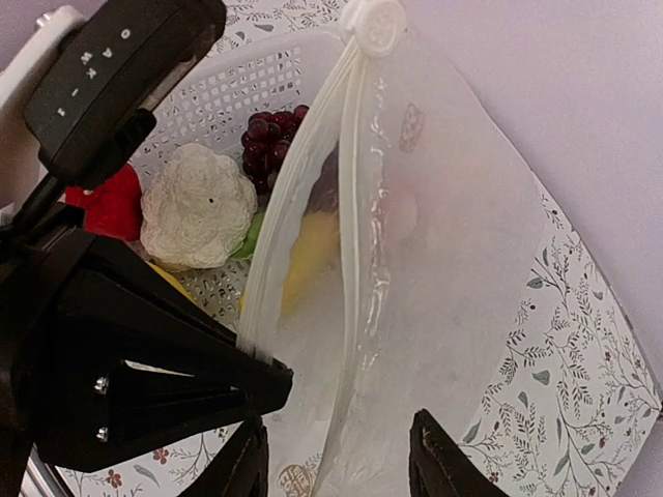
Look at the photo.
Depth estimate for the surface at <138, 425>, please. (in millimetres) about 90 millimeters
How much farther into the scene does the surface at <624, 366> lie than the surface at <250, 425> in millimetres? about 303 millimeters
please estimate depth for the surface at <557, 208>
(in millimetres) about 441 millimeters
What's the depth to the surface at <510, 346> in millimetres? about 363 millimeters
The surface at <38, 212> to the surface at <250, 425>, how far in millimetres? about 80 millimeters
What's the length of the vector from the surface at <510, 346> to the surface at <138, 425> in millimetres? about 386 millimeters
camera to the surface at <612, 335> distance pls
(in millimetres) about 397 millimeters
